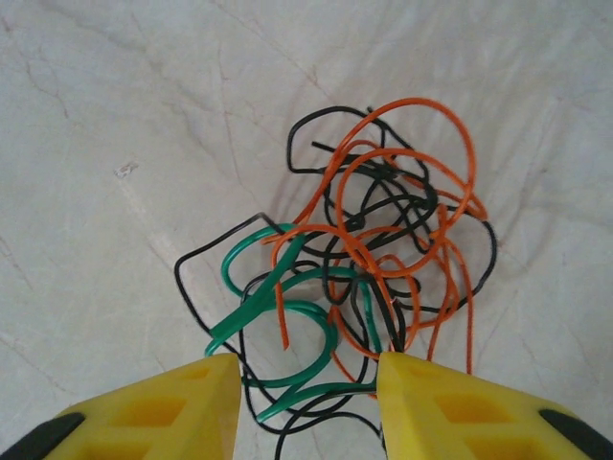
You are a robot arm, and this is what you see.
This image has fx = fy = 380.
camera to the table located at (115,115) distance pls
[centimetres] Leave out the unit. 16.6
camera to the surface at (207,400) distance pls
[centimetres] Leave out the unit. 6.9
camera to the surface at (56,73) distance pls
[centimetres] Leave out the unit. 17.0
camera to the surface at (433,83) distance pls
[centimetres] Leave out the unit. 14.5
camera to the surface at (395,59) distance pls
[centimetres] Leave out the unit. 14.7
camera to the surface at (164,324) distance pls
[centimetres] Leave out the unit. 16.4
